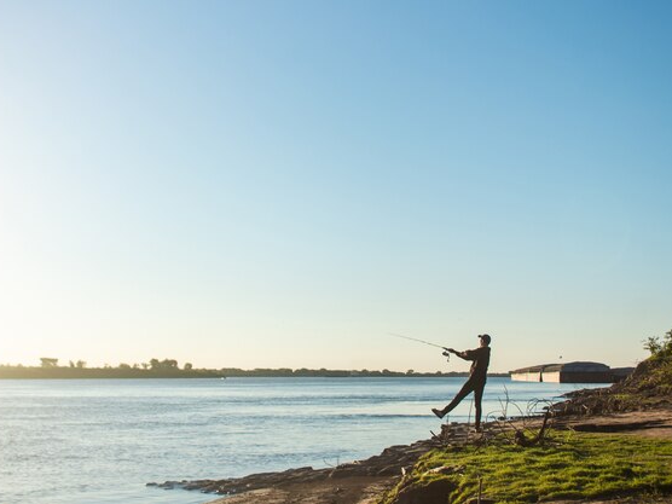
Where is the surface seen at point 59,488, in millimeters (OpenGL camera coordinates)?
(-10187, -8741, -29780)

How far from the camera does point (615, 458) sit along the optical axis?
14.3 m

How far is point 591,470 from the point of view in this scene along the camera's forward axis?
42.6ft

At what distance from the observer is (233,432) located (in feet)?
173

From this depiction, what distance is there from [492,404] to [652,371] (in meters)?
29.0

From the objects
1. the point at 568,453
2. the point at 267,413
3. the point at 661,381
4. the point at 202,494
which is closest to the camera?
the point at 568,453

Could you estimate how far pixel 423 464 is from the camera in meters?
17.0

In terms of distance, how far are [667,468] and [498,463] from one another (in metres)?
3.07

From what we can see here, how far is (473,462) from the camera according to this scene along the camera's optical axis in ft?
51.0

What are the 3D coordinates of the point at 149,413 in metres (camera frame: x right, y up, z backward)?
(-18.49, -16.04, -79.86)

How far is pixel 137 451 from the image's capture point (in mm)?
41844

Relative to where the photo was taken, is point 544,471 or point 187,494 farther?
point 187,494

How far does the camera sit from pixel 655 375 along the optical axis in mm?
42069

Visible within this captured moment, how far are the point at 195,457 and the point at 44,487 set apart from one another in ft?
29.3

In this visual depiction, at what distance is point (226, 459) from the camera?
1441 inches

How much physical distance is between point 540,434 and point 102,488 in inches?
719

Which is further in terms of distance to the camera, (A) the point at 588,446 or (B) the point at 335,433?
(B) the point at 335,433

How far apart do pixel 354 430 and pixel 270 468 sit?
17.7 meters

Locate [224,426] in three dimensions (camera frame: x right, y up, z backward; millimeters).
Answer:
(-8143, -12682, -58700)

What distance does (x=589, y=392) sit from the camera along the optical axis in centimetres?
6451

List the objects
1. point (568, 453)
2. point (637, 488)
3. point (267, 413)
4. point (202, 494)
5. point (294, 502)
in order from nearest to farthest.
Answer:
point (637, 488) < point (568, 453) < point (294, 502) < point (202, 494) < point (267, 413)

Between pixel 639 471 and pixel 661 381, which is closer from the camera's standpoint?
pixel 639 471

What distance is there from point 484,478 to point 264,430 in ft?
134
